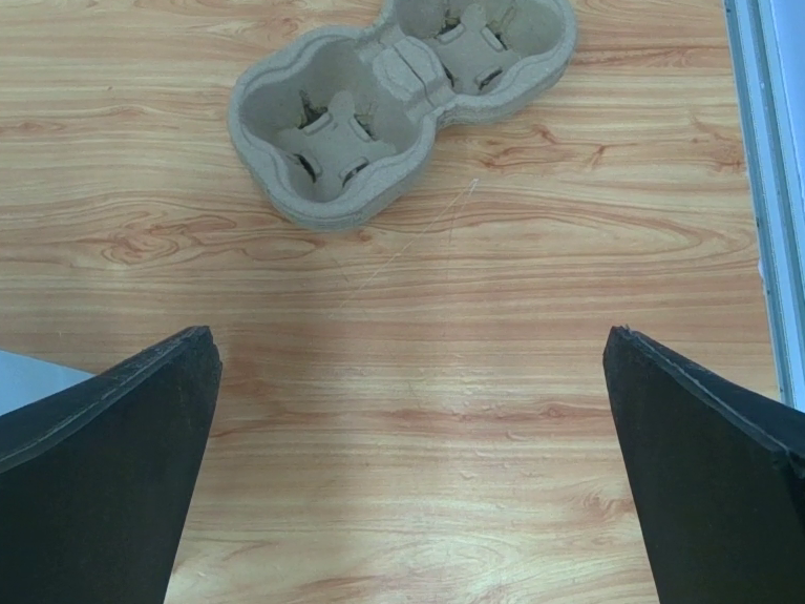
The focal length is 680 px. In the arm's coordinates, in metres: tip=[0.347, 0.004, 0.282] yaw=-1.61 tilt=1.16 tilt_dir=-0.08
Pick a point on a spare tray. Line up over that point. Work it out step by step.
Spare tray: pixel (352, 145)
Going straight down, the gripper lands at: (379, 418)
Gap right in the image ≈ -0.018 m
Gap up in the image ≈ 0.164 m
Image right, in the arm's axes = (cos(yaw), sin(yaw)) = (cos(-1.61), sin(-1.61)) = (-0.039, -0.999)
Image up, in the arm's axes = (-sin(yaw), cos(yaw)) = (0.999, -0.039)
Move = gap right × image right + gap up × image up = -0.018 × (-0.039, -0.999) + 0.164 × (0.999, -0.039) = (0.165, 0.012) m
Target = tip + move = (0.347, 0.004) + (0.165, 0.012) = (0.512, 0.016) m
Length of the move = √(0.165² + 0.012²) = 0.165 m
Lined up to begin with (within 0.02 m)? 0.165 ≥ 0.02, so no
